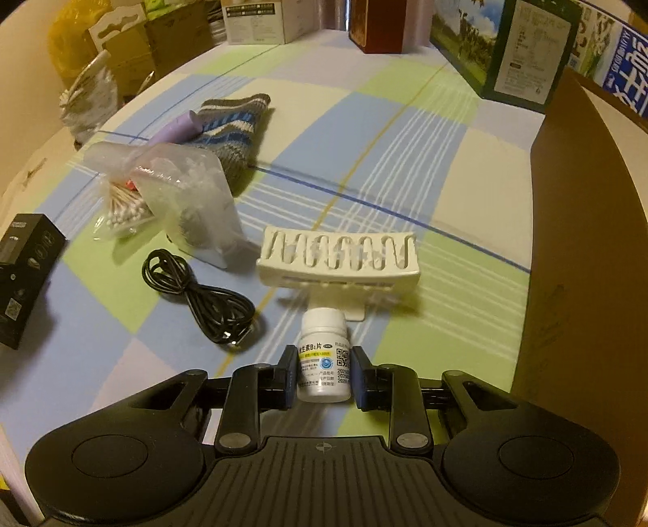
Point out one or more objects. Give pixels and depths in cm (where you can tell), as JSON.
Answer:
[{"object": "black shaver box", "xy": [24, 275]}, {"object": "coiled black cable", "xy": [202, 300]}, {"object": "white slotted rack", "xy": [340, 259], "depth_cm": 15.5}, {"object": "small white pill bottle", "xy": [324, 352], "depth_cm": 12.8}, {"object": "brown cardboard wall", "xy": [583, 243]}]

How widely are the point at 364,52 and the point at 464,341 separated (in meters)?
0.467

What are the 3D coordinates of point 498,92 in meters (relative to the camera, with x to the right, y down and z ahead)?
(0.241, -0.258, 0.305)

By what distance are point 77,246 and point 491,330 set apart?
13.99 inches

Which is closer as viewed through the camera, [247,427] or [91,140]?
[247,427]

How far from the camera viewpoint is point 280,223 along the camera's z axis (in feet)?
0.726

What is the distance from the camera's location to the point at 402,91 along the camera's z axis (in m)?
0.320

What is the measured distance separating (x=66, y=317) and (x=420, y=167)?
0.333 metres

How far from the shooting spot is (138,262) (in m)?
0.208

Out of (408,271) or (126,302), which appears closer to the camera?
(408,271)

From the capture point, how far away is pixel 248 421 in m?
0.065

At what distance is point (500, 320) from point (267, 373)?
15.8cm

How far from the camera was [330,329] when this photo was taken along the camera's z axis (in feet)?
0.446

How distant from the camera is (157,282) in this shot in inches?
7.19

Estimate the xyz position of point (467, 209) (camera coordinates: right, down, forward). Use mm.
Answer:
(117, -58, 223)

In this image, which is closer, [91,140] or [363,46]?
[91,140]

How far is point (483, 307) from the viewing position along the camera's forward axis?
0.182m

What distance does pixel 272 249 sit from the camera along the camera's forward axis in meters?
0.155
